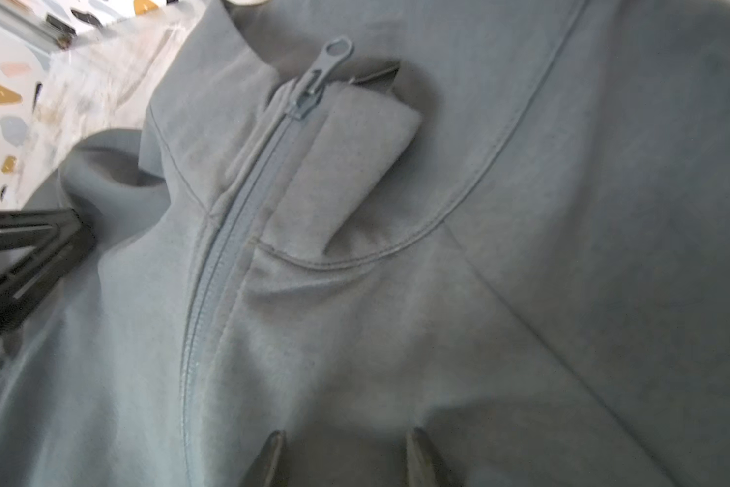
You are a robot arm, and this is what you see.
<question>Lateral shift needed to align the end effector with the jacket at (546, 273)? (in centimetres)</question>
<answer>right 5</answer>
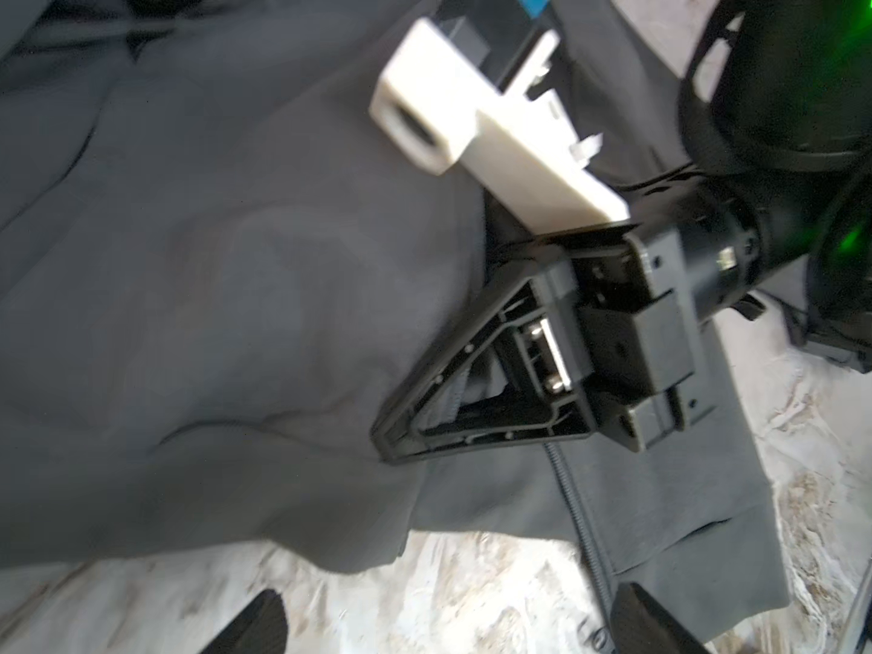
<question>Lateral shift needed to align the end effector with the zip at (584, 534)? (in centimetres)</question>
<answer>right 8</answer>
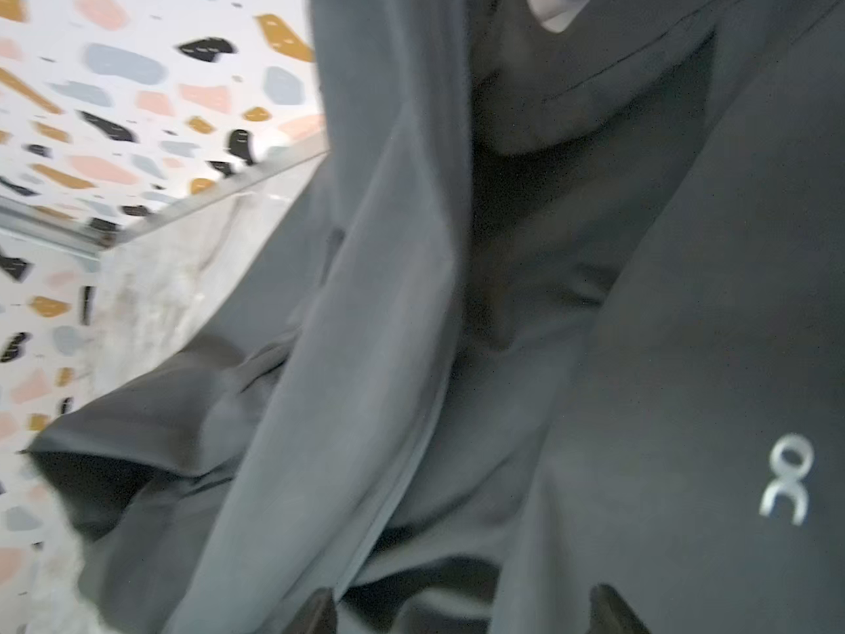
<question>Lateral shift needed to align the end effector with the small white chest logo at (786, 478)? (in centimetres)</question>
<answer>right 10</answer>
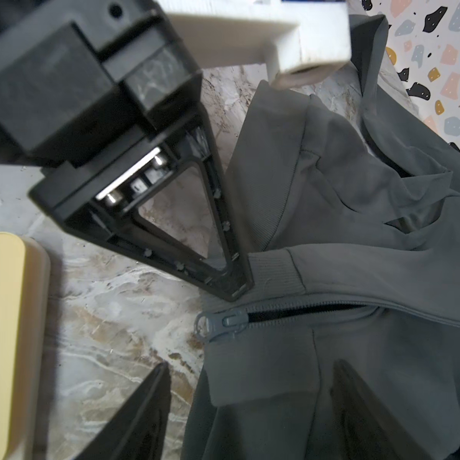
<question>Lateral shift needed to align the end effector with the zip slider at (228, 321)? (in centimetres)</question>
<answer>left 1</answer>
